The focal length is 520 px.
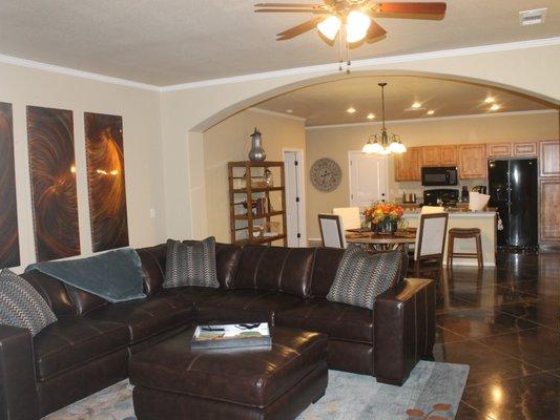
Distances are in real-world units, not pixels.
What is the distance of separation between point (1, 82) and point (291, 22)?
8.35 feet

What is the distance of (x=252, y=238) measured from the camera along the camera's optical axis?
7163 mm

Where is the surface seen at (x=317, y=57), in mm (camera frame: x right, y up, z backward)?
(360, 1459, -4990)

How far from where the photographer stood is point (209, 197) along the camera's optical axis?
271 inches

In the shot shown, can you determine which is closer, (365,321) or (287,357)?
(287,357)

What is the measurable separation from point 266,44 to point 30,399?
10.5 feet

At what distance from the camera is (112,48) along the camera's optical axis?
172 inches

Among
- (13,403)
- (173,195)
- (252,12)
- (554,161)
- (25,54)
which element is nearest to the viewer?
(13,403)

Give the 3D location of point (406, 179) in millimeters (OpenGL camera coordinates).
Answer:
(2562, 630, -10657)

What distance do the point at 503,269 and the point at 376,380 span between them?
15.5ft

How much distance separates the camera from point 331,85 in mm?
6718

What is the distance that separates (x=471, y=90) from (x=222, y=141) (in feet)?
11.8

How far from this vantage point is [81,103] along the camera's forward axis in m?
5.20

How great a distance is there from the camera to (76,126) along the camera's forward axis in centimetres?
513

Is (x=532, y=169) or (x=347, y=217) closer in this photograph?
(x=347, y=217)

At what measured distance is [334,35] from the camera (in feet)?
9.58

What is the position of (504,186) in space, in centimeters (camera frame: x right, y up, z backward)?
(418, 44, -978)

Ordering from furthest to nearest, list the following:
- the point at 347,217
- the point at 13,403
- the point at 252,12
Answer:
the point at 347,217, the point at 252,12, the point at 13,403

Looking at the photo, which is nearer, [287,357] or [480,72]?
[287,357]

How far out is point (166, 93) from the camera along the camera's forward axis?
6.24 metres

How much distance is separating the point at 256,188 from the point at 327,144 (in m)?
4.43

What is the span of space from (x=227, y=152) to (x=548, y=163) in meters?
6.14

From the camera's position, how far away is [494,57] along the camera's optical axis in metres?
4.80
